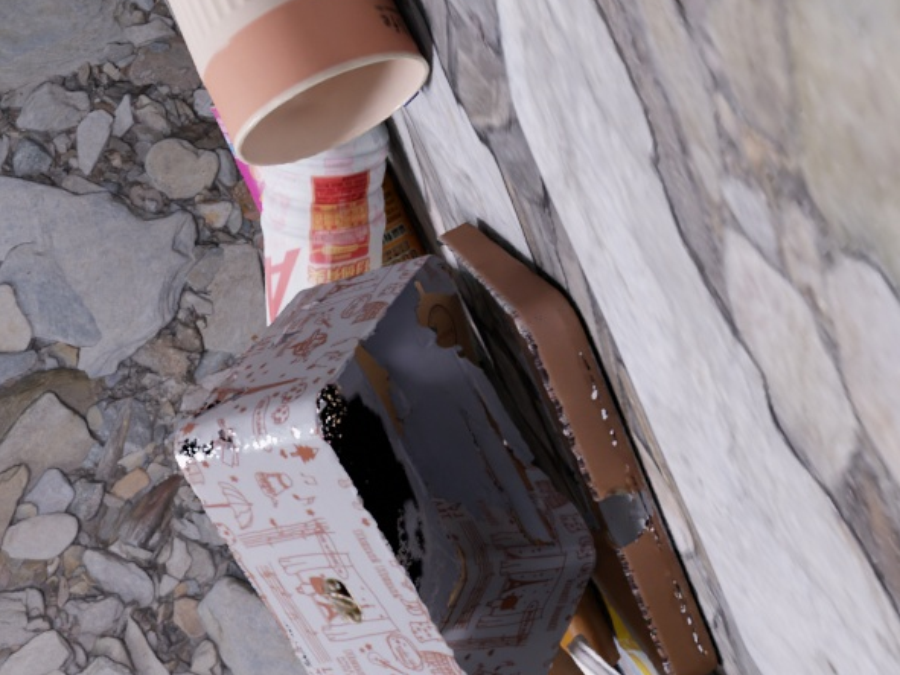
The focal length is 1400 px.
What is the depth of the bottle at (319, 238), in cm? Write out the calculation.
Opposite edges: (382, 126), (268, 325)
Actual size ≈ 12.4 cm
Size in pixels = sqrt((382 - 268)^2 + (325 - 126)^2) = 229 px
Distance = focal length * actual size / size in pixels = 1400 * 12.4 / 229 = 75.8 cm
